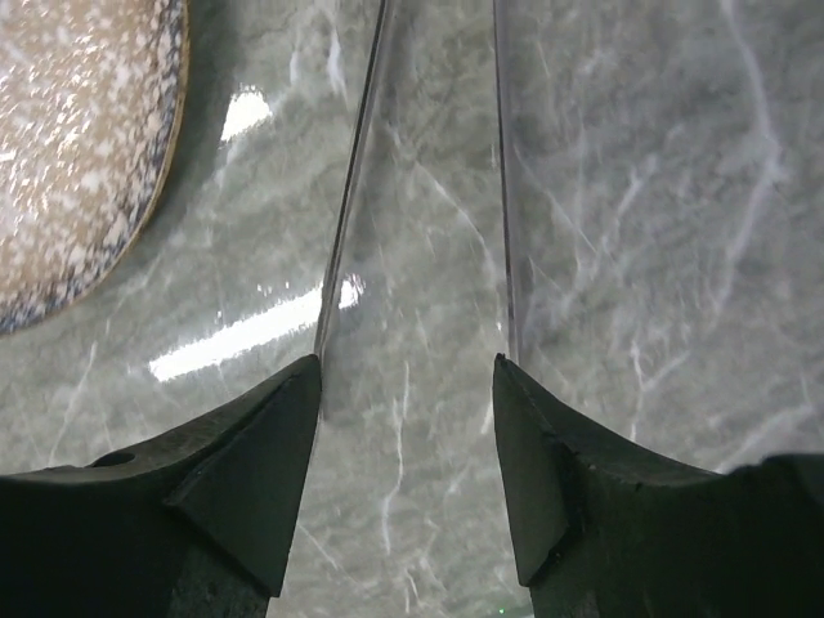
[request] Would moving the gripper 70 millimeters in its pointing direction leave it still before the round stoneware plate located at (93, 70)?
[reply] Yes
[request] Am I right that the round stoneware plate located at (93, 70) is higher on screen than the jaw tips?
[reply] Yes
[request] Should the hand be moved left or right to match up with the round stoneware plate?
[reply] left
